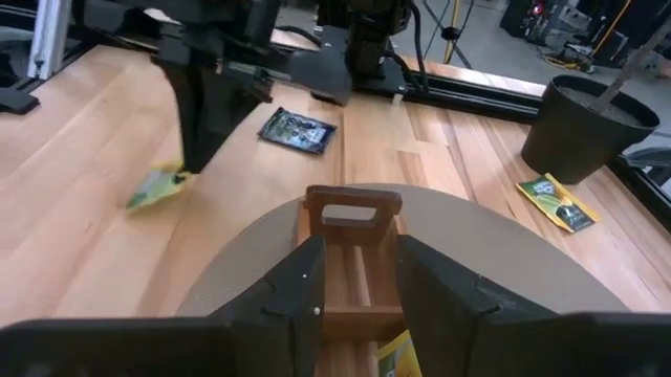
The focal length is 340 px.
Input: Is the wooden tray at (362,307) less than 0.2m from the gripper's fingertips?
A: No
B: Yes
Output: B
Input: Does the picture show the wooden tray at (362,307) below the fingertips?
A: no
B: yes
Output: B
